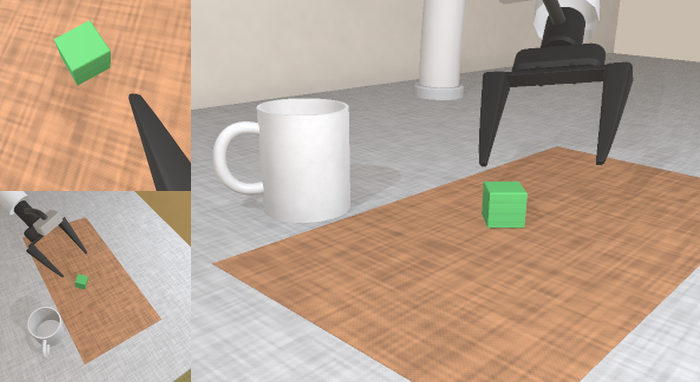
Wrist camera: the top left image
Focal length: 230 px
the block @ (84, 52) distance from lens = 0.167 m.
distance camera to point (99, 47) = 0.168 m.
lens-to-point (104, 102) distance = 0.188 m.
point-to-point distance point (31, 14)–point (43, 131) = 0.113 m.
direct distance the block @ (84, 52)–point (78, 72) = 0.016 m.
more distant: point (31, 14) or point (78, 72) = Point (31, 14).
